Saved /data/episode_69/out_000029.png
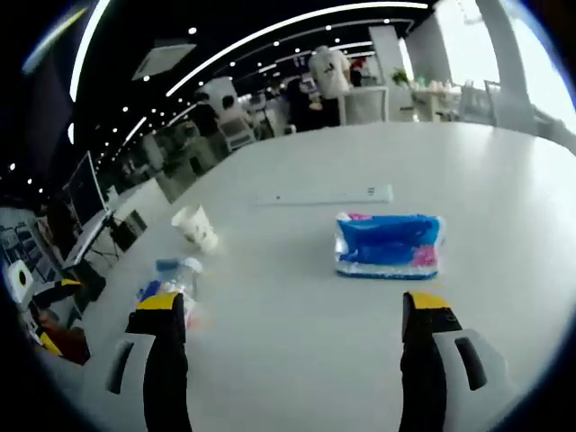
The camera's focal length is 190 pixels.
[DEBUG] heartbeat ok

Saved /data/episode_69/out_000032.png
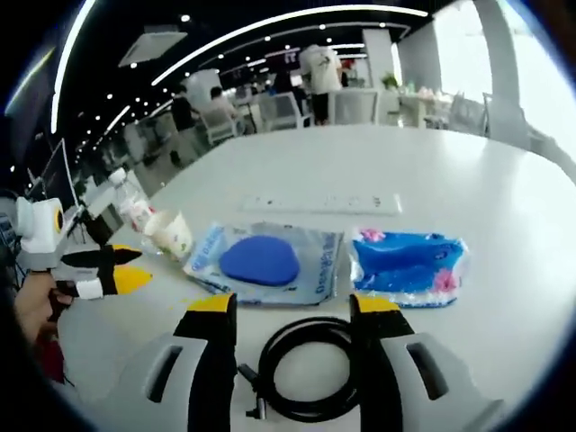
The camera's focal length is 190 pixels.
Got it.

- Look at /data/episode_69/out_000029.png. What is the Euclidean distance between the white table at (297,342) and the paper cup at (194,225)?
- ~24.7cm
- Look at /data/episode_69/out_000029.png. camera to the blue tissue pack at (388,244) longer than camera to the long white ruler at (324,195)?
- No
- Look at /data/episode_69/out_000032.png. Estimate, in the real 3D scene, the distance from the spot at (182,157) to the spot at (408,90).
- ~480.7cm
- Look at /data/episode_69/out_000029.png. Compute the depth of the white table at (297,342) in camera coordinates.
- ~16.5cm
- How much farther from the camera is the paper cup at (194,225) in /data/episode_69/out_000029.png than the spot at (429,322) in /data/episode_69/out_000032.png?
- 16.9cm
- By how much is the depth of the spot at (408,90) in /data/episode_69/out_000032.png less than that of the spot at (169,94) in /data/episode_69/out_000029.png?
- 152.2cm
